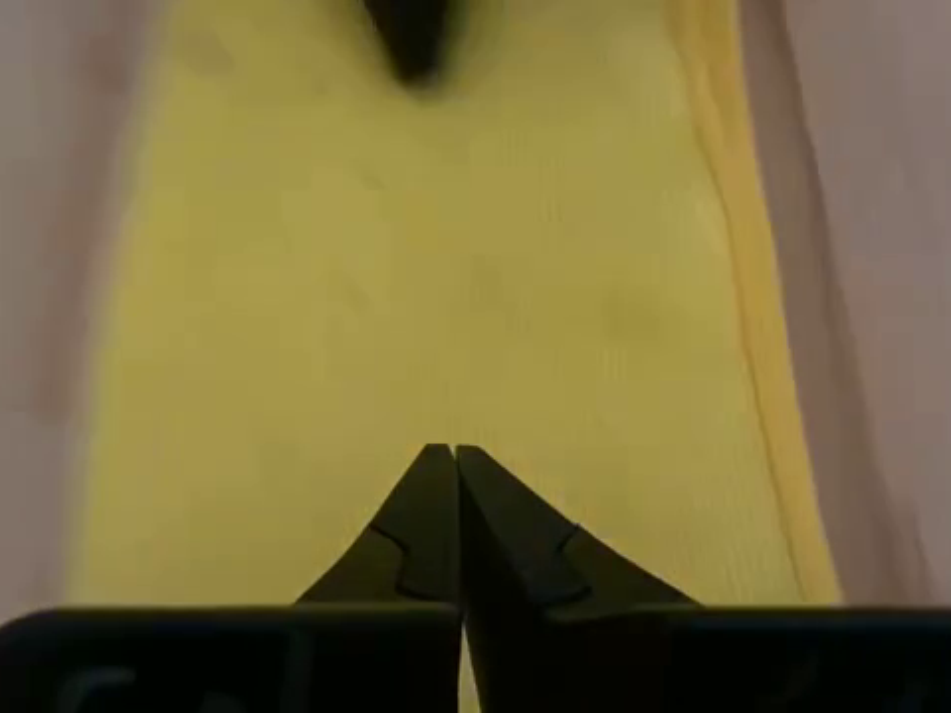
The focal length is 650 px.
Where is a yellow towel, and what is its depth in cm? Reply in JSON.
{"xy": [460, 264], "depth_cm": 15.5}
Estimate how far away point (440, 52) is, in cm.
17.4
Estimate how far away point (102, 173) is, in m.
0.179
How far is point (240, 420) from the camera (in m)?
0.150
